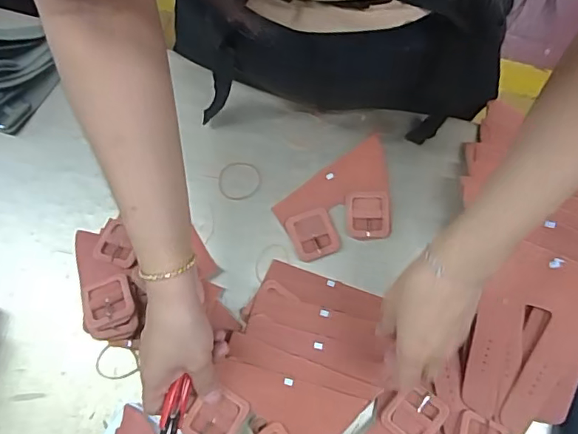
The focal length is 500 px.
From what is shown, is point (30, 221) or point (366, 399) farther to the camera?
point (30, 221)

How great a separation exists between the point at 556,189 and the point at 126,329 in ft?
1.258

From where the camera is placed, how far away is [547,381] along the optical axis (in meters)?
0.464

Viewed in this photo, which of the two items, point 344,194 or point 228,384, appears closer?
point 228,384

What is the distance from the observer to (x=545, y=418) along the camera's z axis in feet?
1.514

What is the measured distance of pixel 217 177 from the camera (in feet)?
1.852

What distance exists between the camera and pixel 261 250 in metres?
0.538

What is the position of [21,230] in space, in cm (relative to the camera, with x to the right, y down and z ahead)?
(-28.7, 1.4, 54.6)

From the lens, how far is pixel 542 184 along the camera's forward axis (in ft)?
1.076

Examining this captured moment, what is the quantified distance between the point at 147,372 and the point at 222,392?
0.075m

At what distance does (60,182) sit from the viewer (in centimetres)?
56.1

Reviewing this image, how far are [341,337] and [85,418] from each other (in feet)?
0.845

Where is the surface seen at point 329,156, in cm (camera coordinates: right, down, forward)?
(4.5, -6.8, 56.1)

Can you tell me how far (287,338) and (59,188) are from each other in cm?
30.0

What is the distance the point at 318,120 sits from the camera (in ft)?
1.897

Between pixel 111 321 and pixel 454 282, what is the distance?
1.022ft

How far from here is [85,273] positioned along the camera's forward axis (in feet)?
1.679

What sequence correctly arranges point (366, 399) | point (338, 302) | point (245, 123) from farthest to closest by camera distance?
1. point (245, 123)
2. point (338, 302)
3. point (366, 399)

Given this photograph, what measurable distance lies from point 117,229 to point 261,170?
0.166 metres

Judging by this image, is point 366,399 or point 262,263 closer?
point 366,399

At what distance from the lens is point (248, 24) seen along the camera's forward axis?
1.328 ft

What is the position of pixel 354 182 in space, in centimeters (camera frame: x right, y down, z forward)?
(7.2, -3.8, 55.0)

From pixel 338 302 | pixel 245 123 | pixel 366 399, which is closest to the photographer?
pixel 366 399
